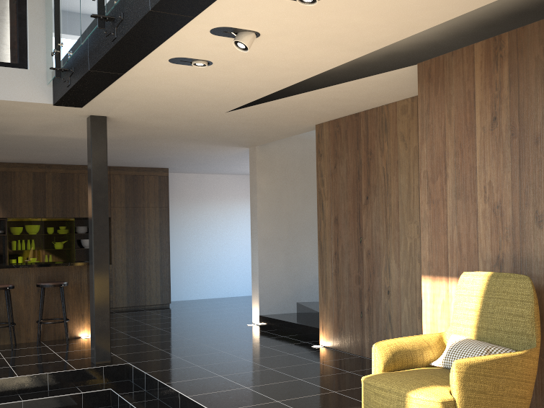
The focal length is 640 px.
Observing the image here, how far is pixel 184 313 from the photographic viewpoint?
11.1 meters

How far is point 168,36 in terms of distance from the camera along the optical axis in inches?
167

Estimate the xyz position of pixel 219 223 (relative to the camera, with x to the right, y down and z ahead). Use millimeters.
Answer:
(-1148, 435, 13938)

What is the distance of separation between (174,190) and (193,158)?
2.53m

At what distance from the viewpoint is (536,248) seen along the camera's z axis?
408 cm

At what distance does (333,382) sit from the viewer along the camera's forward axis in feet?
19.0

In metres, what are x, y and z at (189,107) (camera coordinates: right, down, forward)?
(-0.85, -0.99, 6.62)

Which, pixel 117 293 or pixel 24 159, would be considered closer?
pixel 24 159

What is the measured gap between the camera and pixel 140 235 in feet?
39.9

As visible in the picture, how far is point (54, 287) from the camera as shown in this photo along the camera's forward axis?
8.16 m

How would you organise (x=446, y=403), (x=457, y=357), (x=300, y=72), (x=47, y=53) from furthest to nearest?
(x=47, y=53), (x=300, y=72), (x=457, y=357), (x=446, y=403)

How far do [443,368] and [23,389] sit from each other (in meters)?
4.35

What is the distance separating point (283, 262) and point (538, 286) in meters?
5.88

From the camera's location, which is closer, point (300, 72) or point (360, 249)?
point (300, 72)

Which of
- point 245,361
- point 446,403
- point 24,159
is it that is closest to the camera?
point 446,403

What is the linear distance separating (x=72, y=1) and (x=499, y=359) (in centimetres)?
422

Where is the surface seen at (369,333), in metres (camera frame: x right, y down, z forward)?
(1.06, 1.40, 6.88)

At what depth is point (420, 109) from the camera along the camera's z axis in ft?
16.5

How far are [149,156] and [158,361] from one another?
4.49 meters

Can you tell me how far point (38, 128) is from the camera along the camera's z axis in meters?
7.75

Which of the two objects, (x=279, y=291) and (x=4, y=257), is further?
(x=4, y=257)

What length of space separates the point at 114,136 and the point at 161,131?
0.75 m

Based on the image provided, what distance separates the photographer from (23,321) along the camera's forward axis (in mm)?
8374
